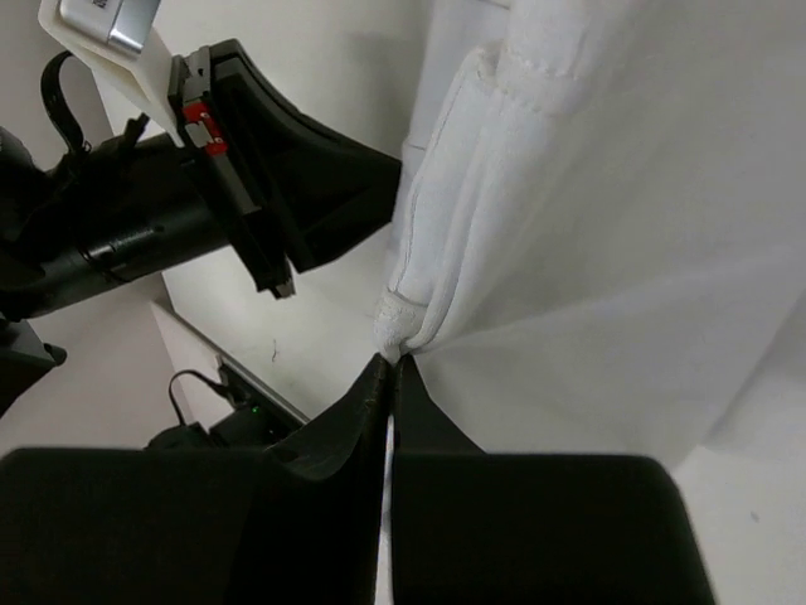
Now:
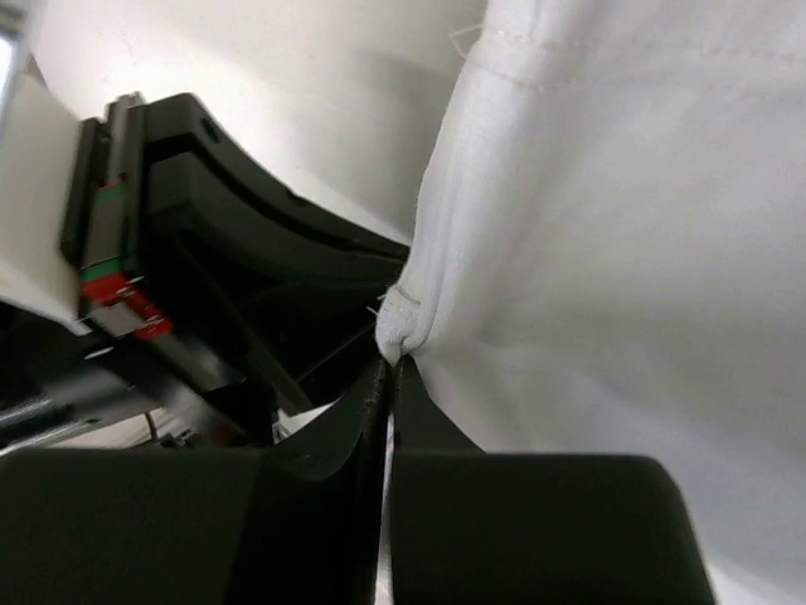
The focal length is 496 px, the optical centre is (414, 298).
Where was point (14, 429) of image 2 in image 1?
[122, 251]
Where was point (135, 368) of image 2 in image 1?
[203, 184]
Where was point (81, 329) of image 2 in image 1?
[180, 142]
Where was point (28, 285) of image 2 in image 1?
[158, 108]
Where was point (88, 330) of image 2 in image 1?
[183, 145]
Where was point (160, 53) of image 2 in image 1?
hidden
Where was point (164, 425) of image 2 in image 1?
[193, 416]
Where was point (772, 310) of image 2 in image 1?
[585, 142]
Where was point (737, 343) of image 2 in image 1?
[573, 172]
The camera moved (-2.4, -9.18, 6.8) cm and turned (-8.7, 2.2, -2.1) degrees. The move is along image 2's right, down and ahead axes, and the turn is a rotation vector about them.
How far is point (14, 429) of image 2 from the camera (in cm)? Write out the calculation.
Same point in image 1: (122, 251)
Lens distortion: small
Corrected for the turn = (122, 251) rotated by (8.7, -2.2, 2.1) degrees = (90, 159)
Parallax in y = 159 − 429 = -270 px
Pixels from centre = 159 − 298 = -139 px
Depth = (focal length × move down − pixels from centre × move ahead) / parallax = (496 × (-9.18) − (-139) × 6.8) / (-270) = (-4553.28 − (-945.2)) / (-270) = -3608.08 / (-270) = 13.4 cm
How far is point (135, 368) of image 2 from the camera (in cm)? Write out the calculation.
Same point in image 1: (203, 184)
Lens distortion: small
Corrected for the turn = (203, 184) rotated by (8.7, -2.2, 2.1) degrees = (175, 90)
Parallax in y = 90 − 368 = -278 px
Pixels from centre = 90 − 298 = -208 px
Depth = (focal length × move down − pixels from centre × move ahead) / parallax = (496 × (-9.18) − (-208) × 6.8) / (-278) = (-4553.28 − (-1414.4)) / (-278) = -3138.88 / (-278) = 11.3 cm
